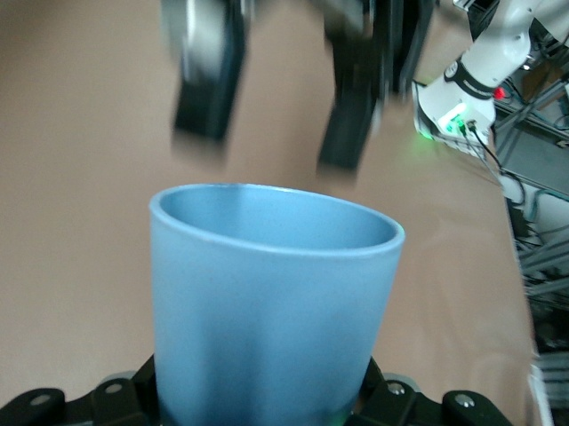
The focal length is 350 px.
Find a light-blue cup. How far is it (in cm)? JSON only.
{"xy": [273, 277], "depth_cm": 7.8}
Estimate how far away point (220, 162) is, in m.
0.60
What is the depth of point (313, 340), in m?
0.09
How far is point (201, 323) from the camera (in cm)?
8.6
